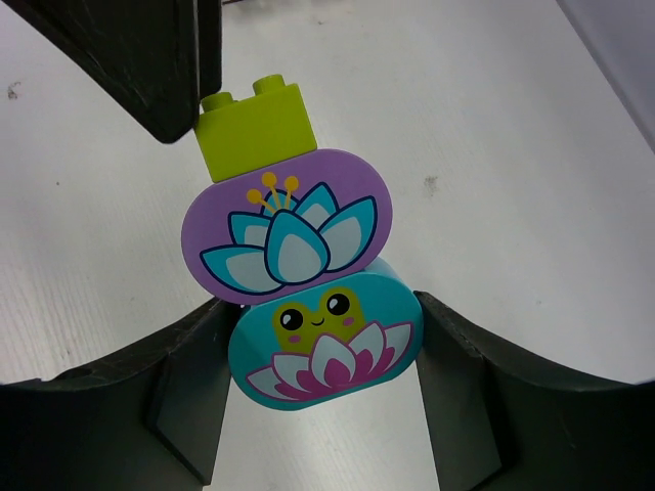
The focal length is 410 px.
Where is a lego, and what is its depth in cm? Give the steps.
Position in the image: (247, 135)
Endpoints: (198, 144), (304, 109)
Apparent size = √((304 - 198)² + (144 - 109)²) = 112 px
True size ≈ 3.0 cm
Depth = focal length × true size / apparent size = 410 × 3.0 / 112 = 11.0 cm
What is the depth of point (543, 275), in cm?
35.7
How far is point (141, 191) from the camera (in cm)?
31.6
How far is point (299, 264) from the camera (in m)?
0.118
